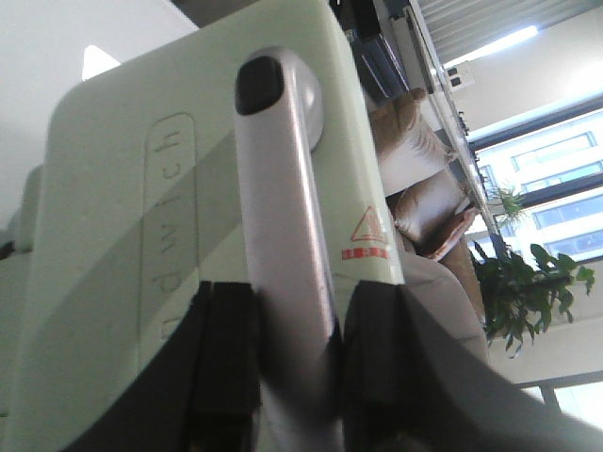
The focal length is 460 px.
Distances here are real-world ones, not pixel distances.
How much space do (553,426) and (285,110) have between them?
85 mm

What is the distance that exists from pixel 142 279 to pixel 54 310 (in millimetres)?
49

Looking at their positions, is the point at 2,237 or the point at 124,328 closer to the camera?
the point at 124,328

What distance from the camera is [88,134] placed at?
0.234 meters

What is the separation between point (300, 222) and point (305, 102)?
0.043 meters

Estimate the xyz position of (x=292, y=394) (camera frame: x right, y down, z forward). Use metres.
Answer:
(-0.002, 0.041, 0.100)

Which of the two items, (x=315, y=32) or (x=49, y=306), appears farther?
(x=49, y=306)

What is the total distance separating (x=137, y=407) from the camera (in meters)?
0.069

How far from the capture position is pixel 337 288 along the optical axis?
0.132 m

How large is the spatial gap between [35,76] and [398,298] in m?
0.361

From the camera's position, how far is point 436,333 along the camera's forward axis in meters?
0.086

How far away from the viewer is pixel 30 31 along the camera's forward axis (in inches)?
14.46

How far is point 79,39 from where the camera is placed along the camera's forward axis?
0.413 meters

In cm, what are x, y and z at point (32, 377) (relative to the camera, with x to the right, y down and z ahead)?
(-11.2, 7.1, 19.3)

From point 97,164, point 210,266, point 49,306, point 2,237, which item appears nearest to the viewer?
point 210,266

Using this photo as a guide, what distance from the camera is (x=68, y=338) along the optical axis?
189mm

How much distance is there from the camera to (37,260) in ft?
0.693

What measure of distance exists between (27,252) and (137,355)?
4.61 inches

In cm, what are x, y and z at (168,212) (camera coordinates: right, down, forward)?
(-5.3, 0.3, 18.3)

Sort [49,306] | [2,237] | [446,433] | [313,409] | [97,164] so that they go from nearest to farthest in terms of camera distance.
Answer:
[446,433], [313,409], [49,306], [97,164], [2,237]

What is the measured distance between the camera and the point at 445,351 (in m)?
0.081

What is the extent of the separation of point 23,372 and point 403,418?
0.597 feet

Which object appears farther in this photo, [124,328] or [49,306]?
[49,306]
